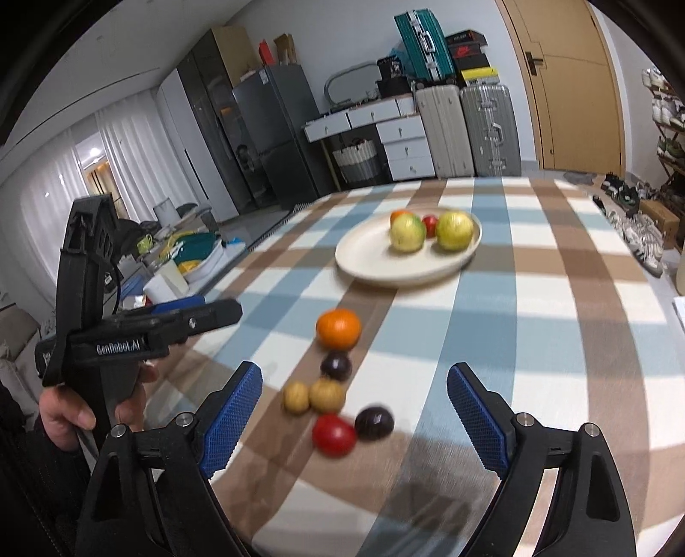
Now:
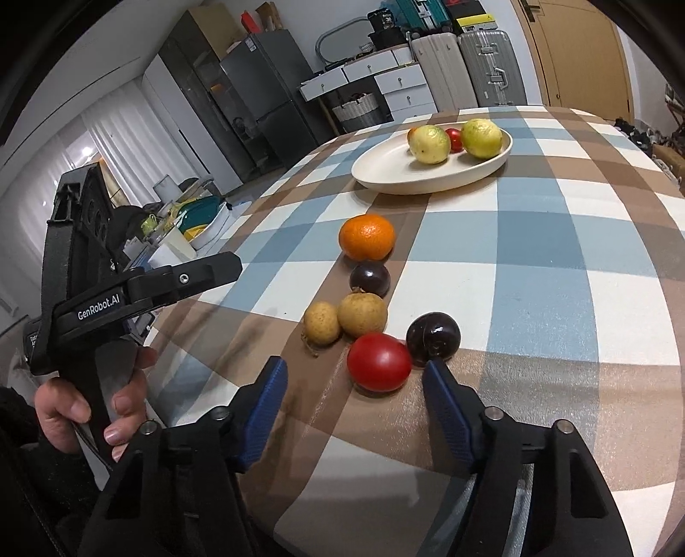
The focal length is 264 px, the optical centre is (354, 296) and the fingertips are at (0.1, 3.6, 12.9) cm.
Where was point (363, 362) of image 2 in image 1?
[322, 434]
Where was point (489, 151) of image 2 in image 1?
[458, 243]
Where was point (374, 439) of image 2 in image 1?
[328, 486]
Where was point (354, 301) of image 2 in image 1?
[321, 387]
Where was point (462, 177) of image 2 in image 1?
[427, 275]
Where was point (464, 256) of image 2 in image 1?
[414, 354]
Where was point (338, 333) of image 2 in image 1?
[307, 407]
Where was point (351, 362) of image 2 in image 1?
[315, 433]
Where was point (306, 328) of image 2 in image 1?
[284, 400]
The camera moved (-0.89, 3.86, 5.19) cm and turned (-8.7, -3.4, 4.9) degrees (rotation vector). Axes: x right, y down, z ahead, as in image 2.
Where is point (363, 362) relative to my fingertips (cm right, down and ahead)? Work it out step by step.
Match in image 1: (322, 434)
Lens distortion: too large to triangulate
Estimated depth: about 11.9 cm
Right of the camera = (x - centre x) * depth / focal length = (363 - 354) * 11.9 / 264 = 0.4 cm
Down from the camera = (y - centre y) * depth / focal length = (362 - 296) * 11.9 / 264 = 3.0 cm
Offset = (right, down, depth) - fingertips = (0.4, 3.0, 11.9) - (0.1, 3.6, 12.9) = (0.3, -0.6, -1.0) cm
If I closed now, would that point be between the fingertips? yes
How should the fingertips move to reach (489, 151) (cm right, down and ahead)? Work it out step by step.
Match in image 1: (458, 243)
Lens distortion: too large to triangulate
Estimated depth: about 22.2 cm
Right of the camera: about 14.3 cm
Down from the camera: about -15.5 cm
Offset = (right, down, depth) - fingertips = (14.3, -15.5, 22.2) - (0.1, 3.6, 12.9) = (14.2, -19.1, 9.3) cm
If I closed now, would that point be between the fingertips? no
